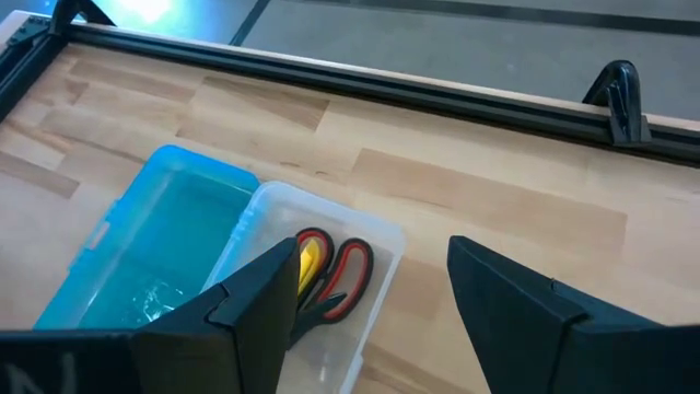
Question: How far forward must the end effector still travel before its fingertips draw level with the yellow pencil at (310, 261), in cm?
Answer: 15 cm

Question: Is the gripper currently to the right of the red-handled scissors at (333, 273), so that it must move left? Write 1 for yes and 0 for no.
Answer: 1

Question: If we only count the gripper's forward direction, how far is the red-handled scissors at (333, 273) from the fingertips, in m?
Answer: 0.15 m

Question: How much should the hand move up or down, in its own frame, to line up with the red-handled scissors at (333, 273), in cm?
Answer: down: 10 cm

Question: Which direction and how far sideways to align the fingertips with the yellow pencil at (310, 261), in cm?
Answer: left: 4 cm

